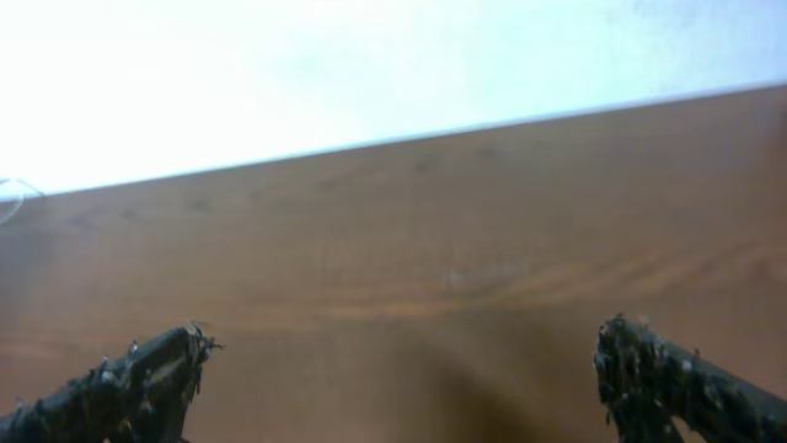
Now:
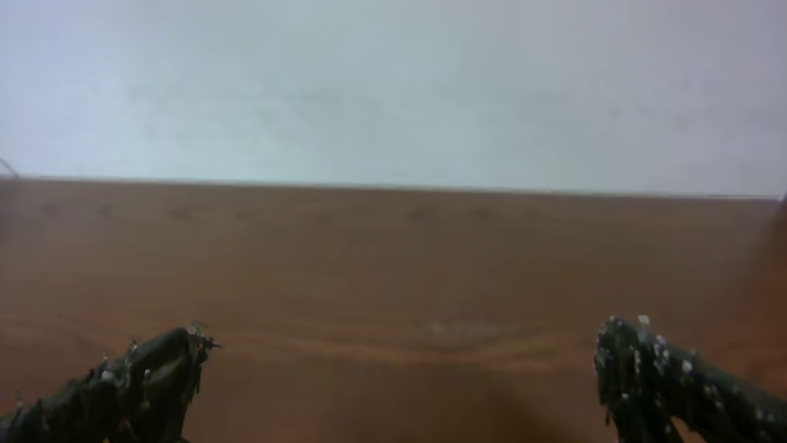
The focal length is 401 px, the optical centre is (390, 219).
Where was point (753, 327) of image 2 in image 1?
[760, 227]
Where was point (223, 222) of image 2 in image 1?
[240, 206]
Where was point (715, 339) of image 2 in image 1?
[721, 244]
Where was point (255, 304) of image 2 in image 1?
[285, 281]
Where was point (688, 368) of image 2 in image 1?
on the gripper
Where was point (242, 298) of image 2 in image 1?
[273, 277]
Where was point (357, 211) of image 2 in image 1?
[363, 172]
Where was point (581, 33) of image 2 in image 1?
out of view
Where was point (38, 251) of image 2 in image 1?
[83, 264]
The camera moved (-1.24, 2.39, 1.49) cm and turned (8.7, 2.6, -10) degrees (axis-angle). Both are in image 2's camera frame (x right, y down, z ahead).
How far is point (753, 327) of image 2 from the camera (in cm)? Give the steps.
Same point in image 1: (760, 227)
Lens distortion: small
Corrected for the turn = (760, 227) rotated by (-8.7, -2.6, 10) degrees = (725, 349)
Parallax in x = 725 − 753 = -28 px
Pixels from centre = 725 − 390 = 335 px
Depth = (focal length × move right − pixels from centre × move ahead) / parallax = (401 × (-1.24) − 335 × 1.49) / (-28) = (-497.24 − 499.15) / (-28) = -996.39 / (-28) = 35.6 cm
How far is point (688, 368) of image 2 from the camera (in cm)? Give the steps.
Same point in image 1: it moves with the camera, so can't triangulate
Depth ≈ 6.9 cm
